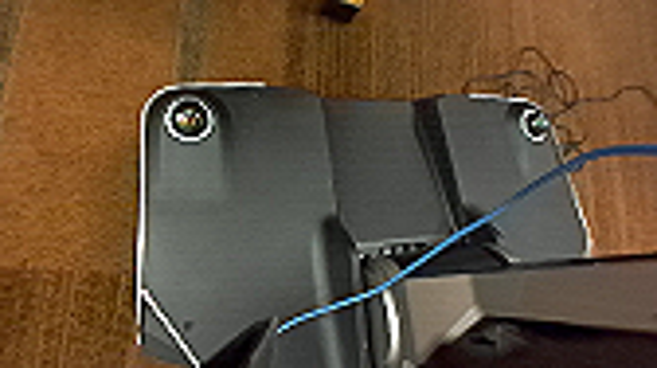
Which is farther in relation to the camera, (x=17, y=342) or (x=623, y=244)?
(x=623, y=244)

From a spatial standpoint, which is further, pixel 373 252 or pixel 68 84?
pixel 68 84

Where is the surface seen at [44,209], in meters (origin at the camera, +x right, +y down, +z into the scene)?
(-0.486, 0.043, 0.608)

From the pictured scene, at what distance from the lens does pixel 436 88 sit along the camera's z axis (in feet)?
2.999

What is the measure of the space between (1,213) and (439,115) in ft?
2.404

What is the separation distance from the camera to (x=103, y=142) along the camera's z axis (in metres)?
0.648

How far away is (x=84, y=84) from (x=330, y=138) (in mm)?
487

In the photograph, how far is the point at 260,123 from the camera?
456 millimetres

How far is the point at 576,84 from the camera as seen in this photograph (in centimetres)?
108.1

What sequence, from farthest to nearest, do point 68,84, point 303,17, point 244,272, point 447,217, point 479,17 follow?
1. point 479,17
2. point 303,17
3. point 68,84
4. point 447,217
5. point 244,272

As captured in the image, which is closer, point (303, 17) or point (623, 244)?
point (303, 17)

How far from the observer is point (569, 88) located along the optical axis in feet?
3.502

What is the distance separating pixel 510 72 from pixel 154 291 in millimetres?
1035

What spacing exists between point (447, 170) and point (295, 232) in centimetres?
25.5

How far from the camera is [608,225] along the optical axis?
1016 millimetres

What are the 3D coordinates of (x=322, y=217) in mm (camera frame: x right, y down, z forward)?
(-7, 41, 436)

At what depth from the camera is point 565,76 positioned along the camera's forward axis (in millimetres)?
1070

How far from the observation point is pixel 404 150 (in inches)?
21.59

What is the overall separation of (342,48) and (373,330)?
0.674 metres

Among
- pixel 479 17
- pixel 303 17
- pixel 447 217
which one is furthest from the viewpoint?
pixel 479 17

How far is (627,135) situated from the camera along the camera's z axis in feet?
3.640

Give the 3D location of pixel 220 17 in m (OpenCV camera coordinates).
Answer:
(-0.229, -0.356, 0.757)

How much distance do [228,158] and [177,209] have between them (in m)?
0.083
